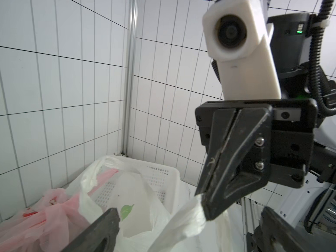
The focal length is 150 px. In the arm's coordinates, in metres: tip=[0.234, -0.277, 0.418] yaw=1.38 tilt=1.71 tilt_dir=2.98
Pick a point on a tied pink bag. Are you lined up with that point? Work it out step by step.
Tied pink bag: pixel (25, 225)
Going straight down, the gripper lands at: (183, 213)
Error right in the picture ≈ -0.243 m
Error up in the picture ≈ 0.118 m (measured parallel to the ground, though from here the point appears below the landing spot)
Picture right, in the arm's axes = (cos(yaw), sin(yaw)) = (cos(1.38), sin(1.38)) = (0.190, 0.982)
Picture up, in the arm's axes = (-sin(yaw), cos(yaw)) = (-0.982, 0.190)
Move = error right × picture right + error up × picture up = -0.243 × (0.190, 0.982) + 0.118 × (-0.982, 0.190) = (-0.162, -0.216) m
New position = tip + move = (0.234, -0.277) + (-0.162, -0.216) = (0.072, -0.493) m
Distance to move = √((-0.162)² + (-0.216)²) = 0.270 m
Lined up (within 0.02 m)? 0.270 ≥ 0.02, so no
